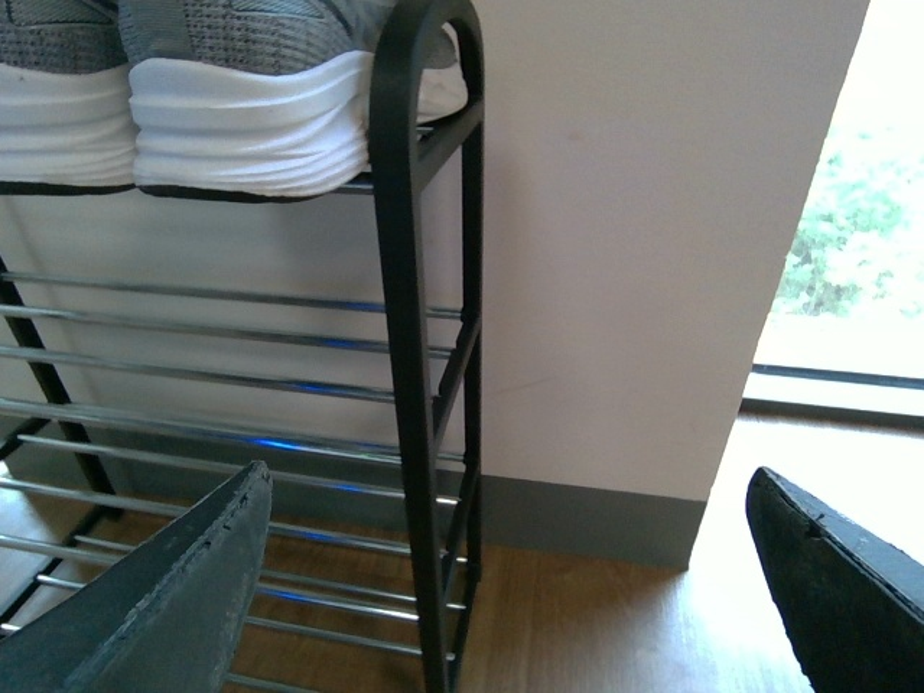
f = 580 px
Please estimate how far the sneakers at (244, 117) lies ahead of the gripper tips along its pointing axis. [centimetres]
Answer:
15.0 cm ahead.
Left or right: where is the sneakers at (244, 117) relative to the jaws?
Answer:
Left, as far as I can tell.
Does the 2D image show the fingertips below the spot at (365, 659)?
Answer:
No.
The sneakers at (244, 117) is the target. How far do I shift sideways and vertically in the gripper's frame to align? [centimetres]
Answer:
You'd move 8.8 cm left and 3.9 cm up.
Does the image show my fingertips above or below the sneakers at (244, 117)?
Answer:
In the image, the fingertips are below the sneakers at (244, 117).
